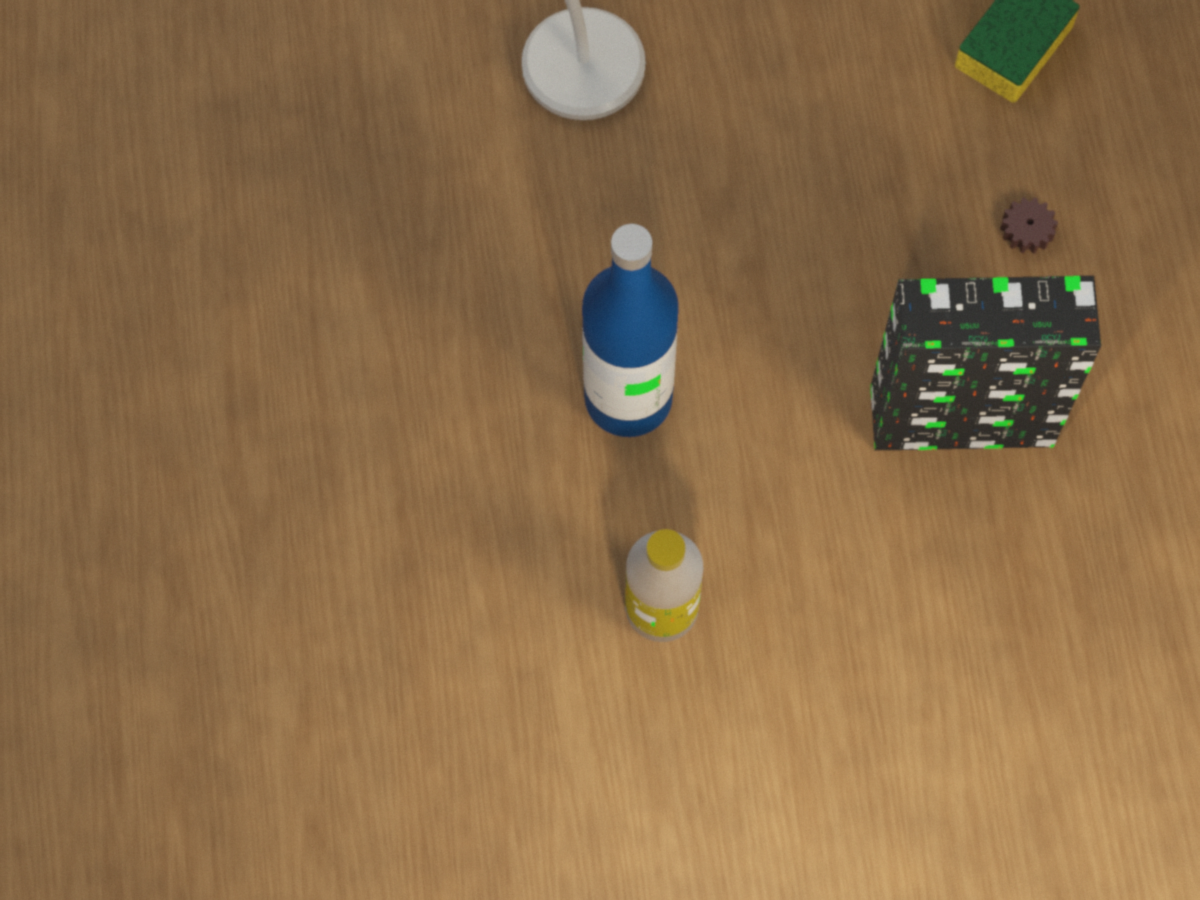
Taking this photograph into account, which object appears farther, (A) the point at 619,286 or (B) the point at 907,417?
(B) the point at 907,417

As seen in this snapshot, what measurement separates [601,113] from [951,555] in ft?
1.656

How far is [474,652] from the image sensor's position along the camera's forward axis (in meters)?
2.009

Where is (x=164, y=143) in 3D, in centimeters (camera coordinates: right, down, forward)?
(-38.9, -27.4, 217.9)

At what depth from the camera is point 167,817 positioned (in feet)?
6.433

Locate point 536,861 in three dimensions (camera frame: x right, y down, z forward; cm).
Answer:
(-5.1, 32.8, 194.7)

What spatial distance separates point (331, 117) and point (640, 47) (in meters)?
0.285

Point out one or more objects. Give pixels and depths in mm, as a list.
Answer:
- gear [1028,225]: 2131 mm
- bottle [663,585]: 1900 mm

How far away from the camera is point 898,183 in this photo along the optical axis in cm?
216.3

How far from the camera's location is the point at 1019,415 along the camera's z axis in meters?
2.002

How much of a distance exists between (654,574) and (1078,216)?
54.8 centimetres

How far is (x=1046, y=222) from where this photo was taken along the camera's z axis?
2.132 metres

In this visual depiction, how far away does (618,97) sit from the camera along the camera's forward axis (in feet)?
7.134

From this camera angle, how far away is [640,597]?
1.921 meters

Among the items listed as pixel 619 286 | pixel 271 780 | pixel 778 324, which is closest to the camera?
pixel 619 286

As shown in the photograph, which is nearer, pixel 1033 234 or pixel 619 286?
pixel 619 286

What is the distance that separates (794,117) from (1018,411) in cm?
36.9

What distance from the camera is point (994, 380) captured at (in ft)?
6.333
